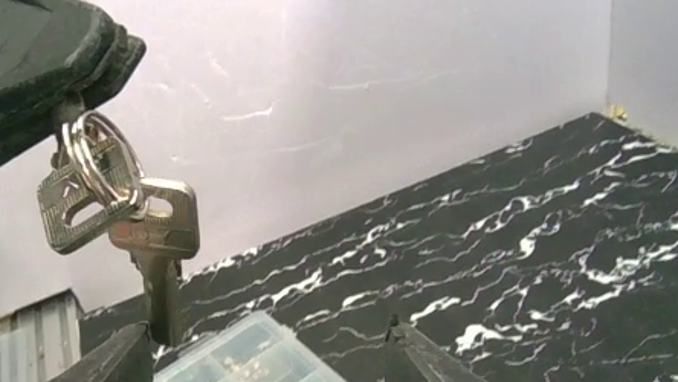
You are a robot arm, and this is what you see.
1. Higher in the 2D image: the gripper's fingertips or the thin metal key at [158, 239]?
The thin metal key at [158, 239] is higher in the 2D image.
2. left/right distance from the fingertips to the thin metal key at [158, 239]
Something like 0.013 m left.
